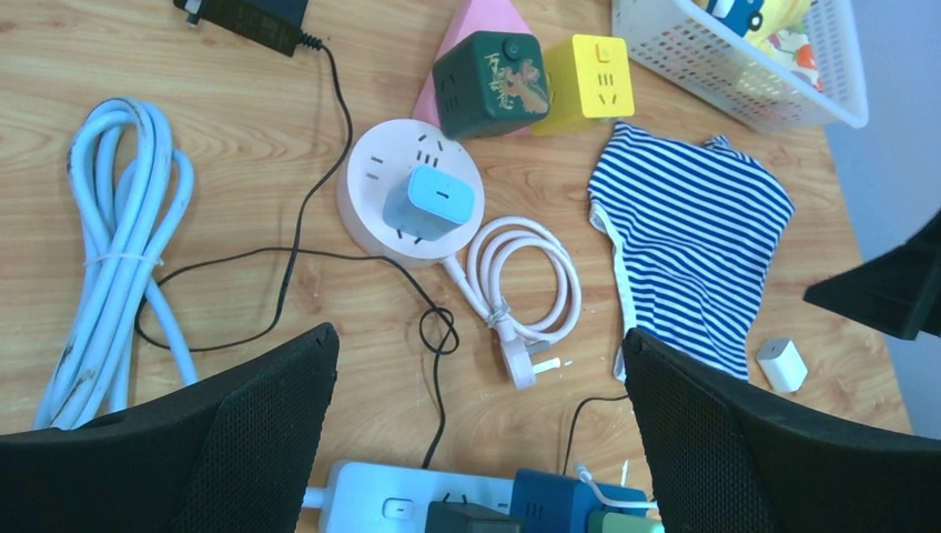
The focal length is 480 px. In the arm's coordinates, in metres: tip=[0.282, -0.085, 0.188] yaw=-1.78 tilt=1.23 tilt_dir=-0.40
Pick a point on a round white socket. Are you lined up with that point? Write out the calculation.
Round white socket: pixel (384, 205)
Going straight down, the gripper lands at: (342, 375)
Error right in the image ≈ 0.008 m
Error up in the image ≈ 0.104 m
Image right, in the arm's axes = (cos(yaw), sin(yaw)) = (cos(-1.78), sin(-1.78)) = (-0.208, -0.978)
Image up, in the arm's axes = (-sin(yaw), cos(yaw)) = (0.978, -0.208)
Move = error right · image right + error up · image up = 0.008 · (-0.208, -0.978) + 0.104 · (0.978, -0.208) = (0.100, -0.029) m
Goal = tip + move = (0.282, -0.085) + (0.100, -0.029) = (0.382, -0.114) m
Length of the move = √(0.100² + (-0.029)²) = 0.104 m
Lined up (within 0.02 m)? 0.104 ≥ 0.02, so no
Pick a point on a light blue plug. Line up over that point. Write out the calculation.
Light blue plug: pixel (429, 202)
Going straight down, the gripper lands at: (342, 375)
Error right in the image ≈ 0.024 m
Error up in the image ≈ 0.094 m
Image right, in the arm's axes = (cos(yaw), sin(yaw)) = (cos(-1.78), sin(-1.78)) = (-0.208, -0.978)
Image up, in the arm's axes = (-sin(yaw), cos(yaw)) = (0.978, -0.208)
Move = error right · image right + error up · image up = 0.024 · (-0.208, -0.978) + 0.094 · (0.978, -0.208) = (0.087, -0.043) m
Goal = tip + move = (0.282, -0.085) + (0.087, -0.043) = (0.369, -0.128) m
Length of the move = √(0.087² + (-0.043)²) = 0.097 m
Lined up already (within 0.02 m)? 0.097 ≥ 0.02, so no
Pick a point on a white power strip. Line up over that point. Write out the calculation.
White power strip: pixel (378, 504)
Going straight down, the gripper lands at: (342, 375)
Error right in the image ≈ 0.021 m
Error up in the image ≈ -0.072 m
Image right, in the arm's axes = (cos(yaw), sin(yaw)) = (cos(-1.78), sin(-1.78)) = (-0.208, -0.978)
Image up, in the arm's axes = (-sin(yaw), cos(yaw)) = (0.978, -0.208)
Move = error right · image right + error up · image up = 0.021 · (-0.208, -0.978) + (-0.072) · (0.978, -0.208) = (-0.075, -0.006) m
Goal = tip + move = (0.282, -0.085) + (-0.075, -0.006) = (0.207, -0.091) m
Length of the move = √((-0.075)² + (-0.006)²) = 0.075 m
Lined up already (within 0.02 m)? 0.075 ≥ 0.02, so no
